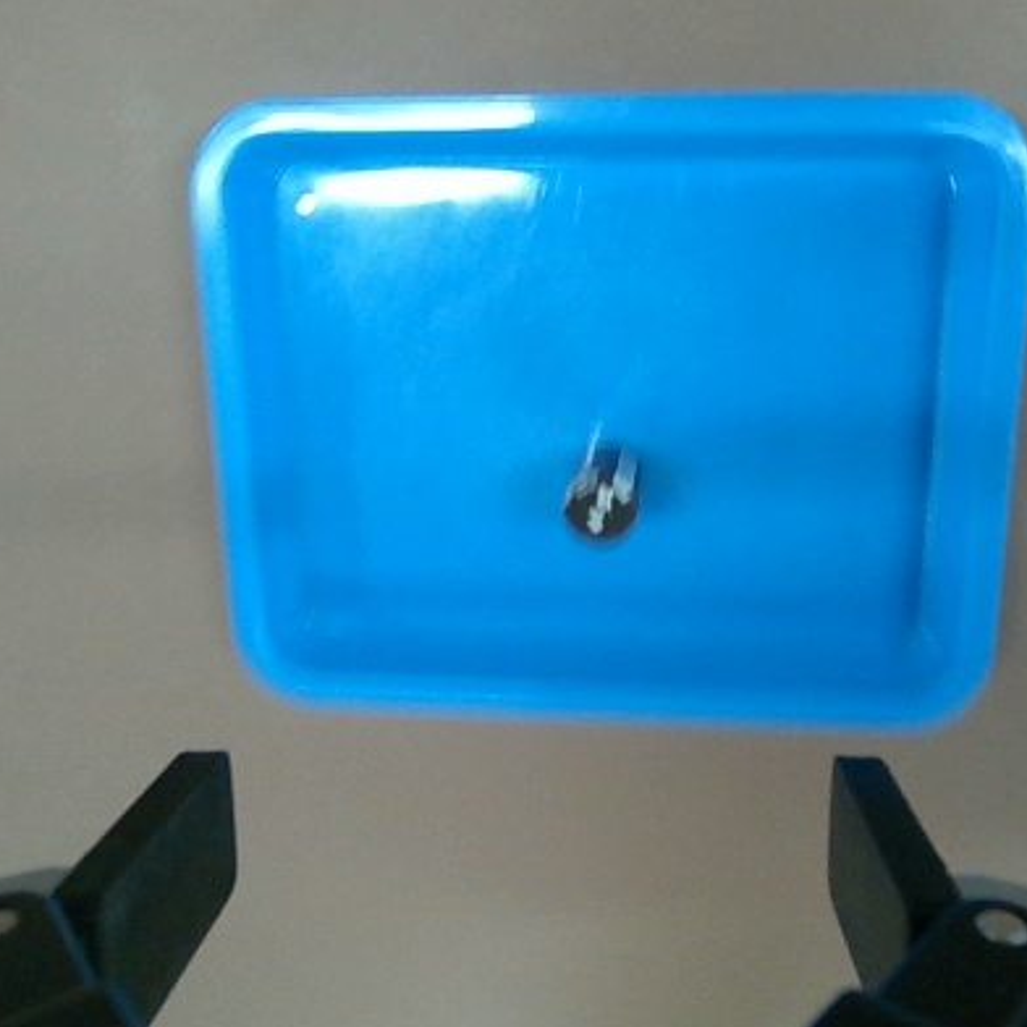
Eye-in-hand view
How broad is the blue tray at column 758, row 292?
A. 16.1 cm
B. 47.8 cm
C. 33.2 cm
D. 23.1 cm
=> C
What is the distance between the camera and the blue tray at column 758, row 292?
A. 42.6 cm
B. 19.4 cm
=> A
